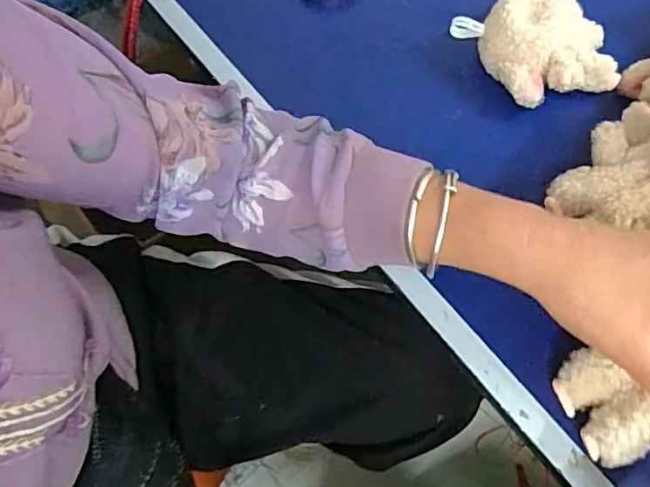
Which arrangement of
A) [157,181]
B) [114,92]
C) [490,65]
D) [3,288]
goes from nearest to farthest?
[3,288] < [114,92] < [157,181] < [490,65]

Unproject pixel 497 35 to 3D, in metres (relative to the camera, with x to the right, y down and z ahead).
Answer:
(0.137, -0.166, 0.417)

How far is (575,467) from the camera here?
311 mm

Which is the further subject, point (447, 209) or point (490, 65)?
point (490, 65)

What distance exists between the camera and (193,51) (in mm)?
492

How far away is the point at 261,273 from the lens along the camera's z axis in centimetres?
49.6

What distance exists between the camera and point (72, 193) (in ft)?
1.011

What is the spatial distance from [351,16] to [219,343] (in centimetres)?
31.7

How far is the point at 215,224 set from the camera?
0.372m

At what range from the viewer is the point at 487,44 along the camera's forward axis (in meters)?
0.425

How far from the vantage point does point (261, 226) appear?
36.5 cm

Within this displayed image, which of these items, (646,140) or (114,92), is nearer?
(114,92)

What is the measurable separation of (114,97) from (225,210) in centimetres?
9.2

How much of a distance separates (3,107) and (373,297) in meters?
0.278

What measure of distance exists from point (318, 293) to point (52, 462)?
0.695ft

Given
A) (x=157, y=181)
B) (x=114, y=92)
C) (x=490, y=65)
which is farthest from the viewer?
(x=490, y=65)

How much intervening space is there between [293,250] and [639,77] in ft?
1.025

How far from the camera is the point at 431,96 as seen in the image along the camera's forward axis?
1.504 ft

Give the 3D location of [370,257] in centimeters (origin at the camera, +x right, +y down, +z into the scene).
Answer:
(3.2, 0.9, 36.8)

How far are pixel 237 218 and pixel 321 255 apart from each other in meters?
0.058

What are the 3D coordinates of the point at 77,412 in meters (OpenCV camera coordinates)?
(-0.135, 0.094, 0.341)

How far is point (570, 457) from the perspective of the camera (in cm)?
31.4

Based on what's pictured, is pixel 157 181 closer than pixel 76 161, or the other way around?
pixel 76 161
